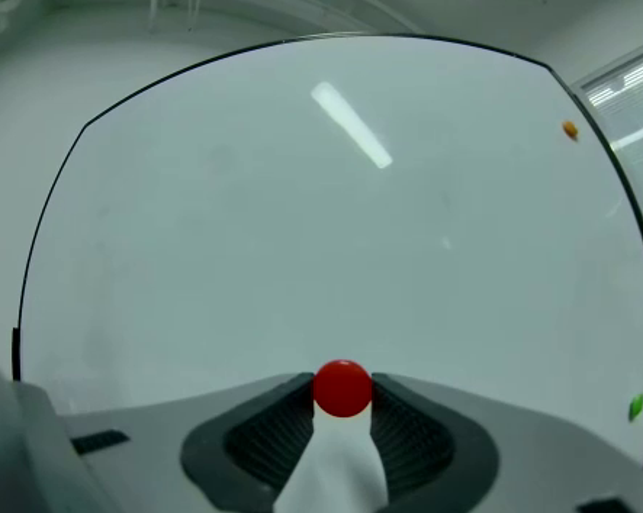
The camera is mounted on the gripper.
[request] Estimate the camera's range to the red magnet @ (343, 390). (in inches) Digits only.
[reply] 3.9
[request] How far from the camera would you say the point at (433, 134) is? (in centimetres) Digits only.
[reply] 20.8
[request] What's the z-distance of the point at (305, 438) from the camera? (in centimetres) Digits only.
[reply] 9.2
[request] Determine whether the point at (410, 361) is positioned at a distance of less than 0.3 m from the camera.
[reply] Yes
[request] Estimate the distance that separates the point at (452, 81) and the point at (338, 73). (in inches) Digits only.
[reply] 6.5
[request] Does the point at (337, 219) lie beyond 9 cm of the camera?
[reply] Yes
